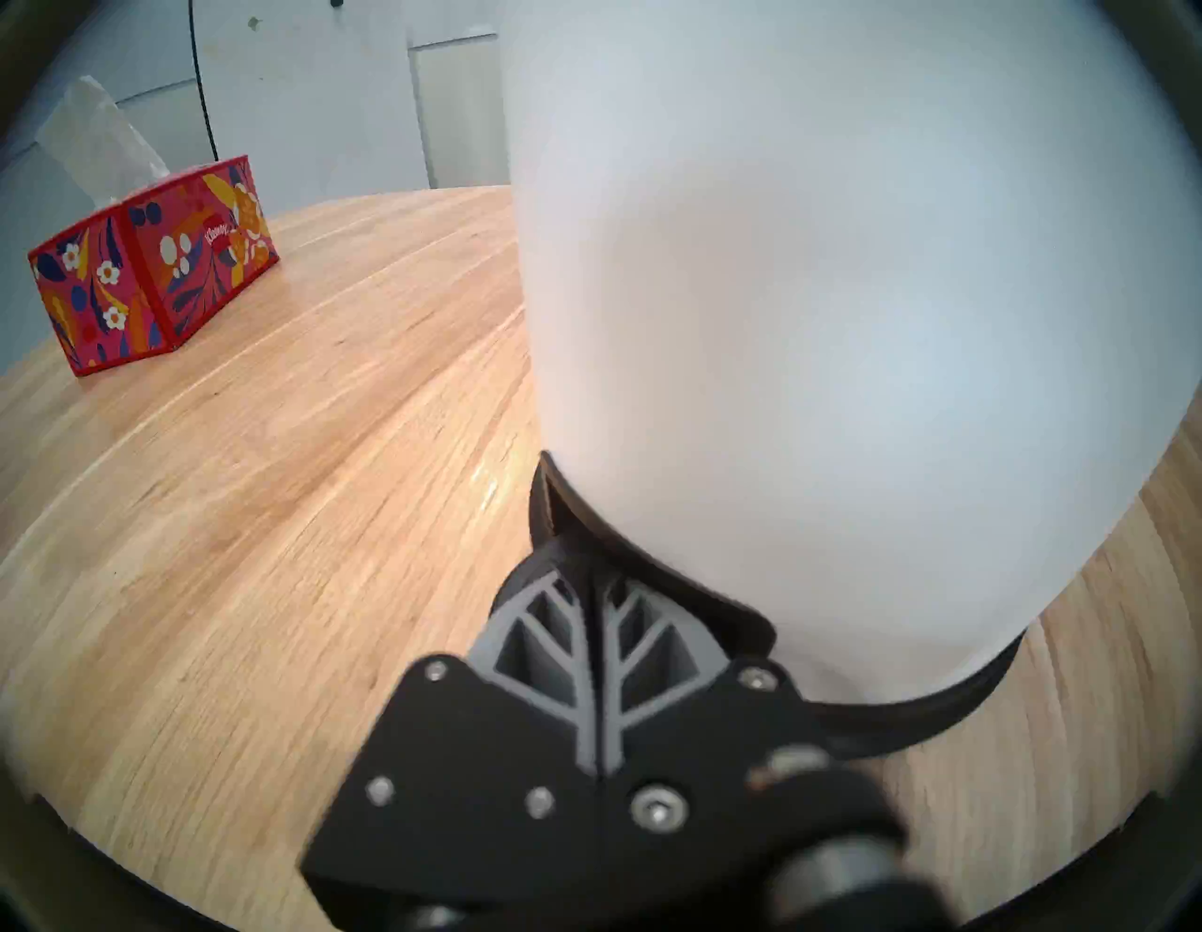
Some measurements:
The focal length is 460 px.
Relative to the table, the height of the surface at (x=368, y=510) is 0 mm.
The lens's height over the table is 124 mm.
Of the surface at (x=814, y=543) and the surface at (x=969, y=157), the surface at (x=969, y=157) is higher.
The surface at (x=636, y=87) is 125 mm above the table.
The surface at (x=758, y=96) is 125 mm above the table.
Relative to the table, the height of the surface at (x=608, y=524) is 52 mm.
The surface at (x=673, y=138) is 119 mm above the table.
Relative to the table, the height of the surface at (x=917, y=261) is 108 mm.
